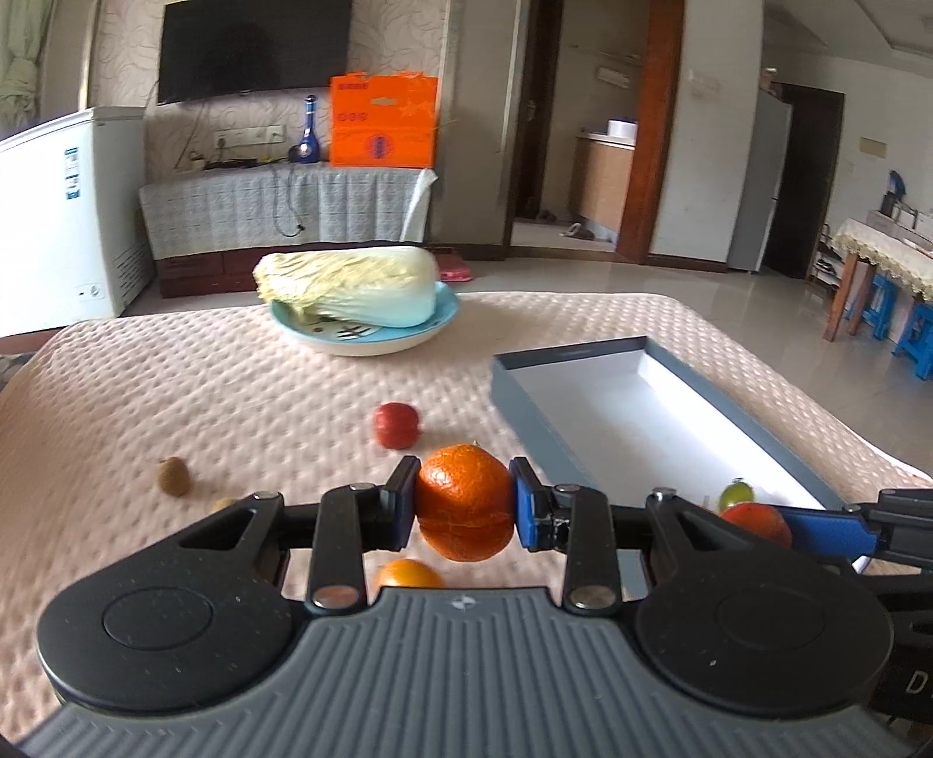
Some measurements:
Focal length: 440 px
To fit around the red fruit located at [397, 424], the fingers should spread 1.3in.
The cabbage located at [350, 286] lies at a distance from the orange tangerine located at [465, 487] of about 13.1in.
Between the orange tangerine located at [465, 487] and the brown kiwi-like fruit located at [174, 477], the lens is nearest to the orange tangerine.
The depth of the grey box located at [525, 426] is 12.3in.
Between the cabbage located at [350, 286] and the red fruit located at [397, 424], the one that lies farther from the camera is the cabbage.
